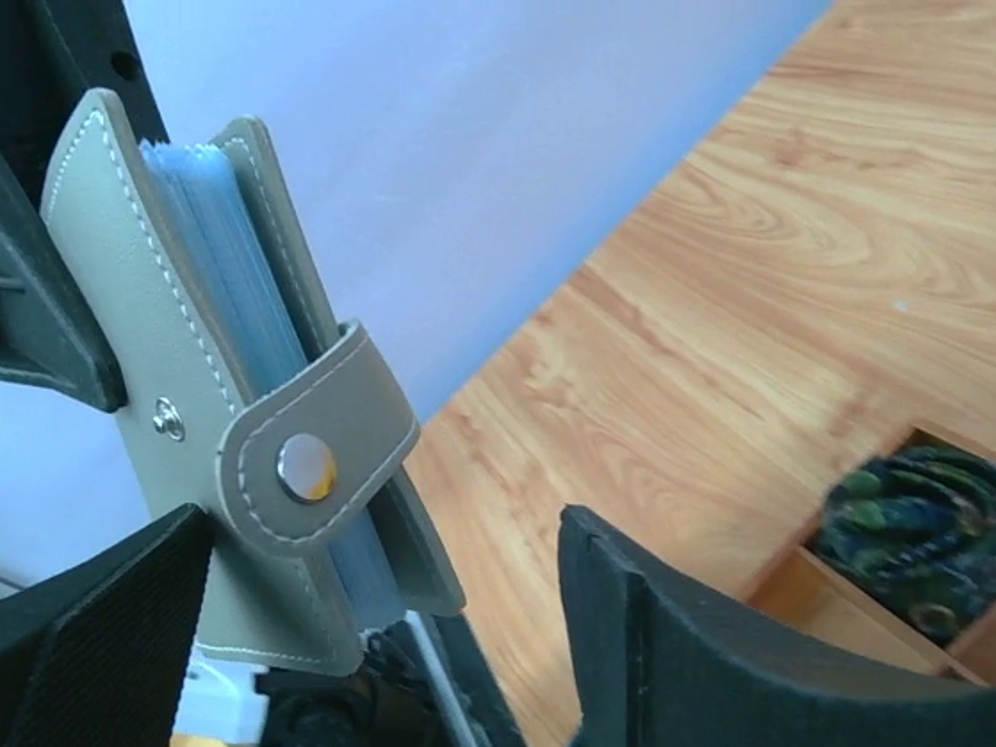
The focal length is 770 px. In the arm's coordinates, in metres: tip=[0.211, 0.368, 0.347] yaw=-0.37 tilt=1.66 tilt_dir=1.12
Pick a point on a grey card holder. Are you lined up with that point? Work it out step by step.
Grey card holder: at (257, 610)
Going straight down, the gripper lands at: (384, 523)
Error right in the image ≈ -0.022 m
Error up in the image ≈ -0.015 m
Image right, in the arm's axes = (cos(yaw), sin(yaw)) = (cos(-0.37), sin(-0.37)) = (0.932, -0.362)
Image up, in the arm's axes = (-sin(yaw), cos(yaw)) = (0.362, 0.932)
Move = error right × image right + error up × image up = -0.022 × (0.932, -0.362) + (-0.015) × (0.362, 0.932) = (-0.026, -0.006) m
New position = tip + move = (0.211, 0.368) + (-0.026, -0.006) = (0.185, 0.362) m
Distance to move = √((-0.026)² + (-0.006)²) = 0.027 m
Lined up (within 0.02 m)? 0.027 ≥ 0.02, so no
